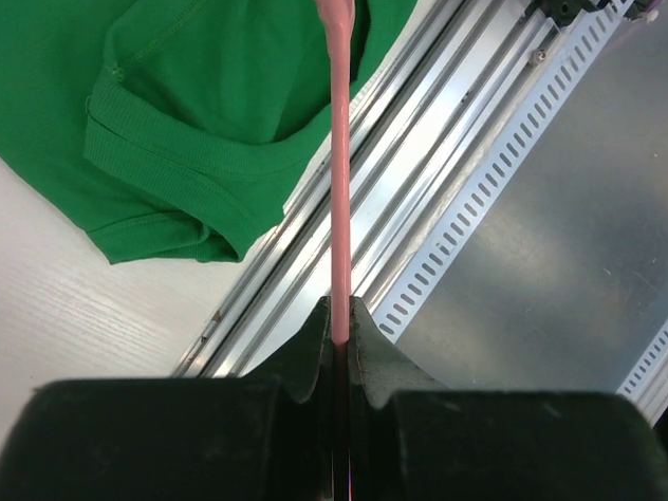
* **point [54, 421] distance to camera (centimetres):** 3.2
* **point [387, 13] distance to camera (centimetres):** 27.6
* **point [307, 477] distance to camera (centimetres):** 6.0
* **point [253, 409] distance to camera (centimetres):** 3.3
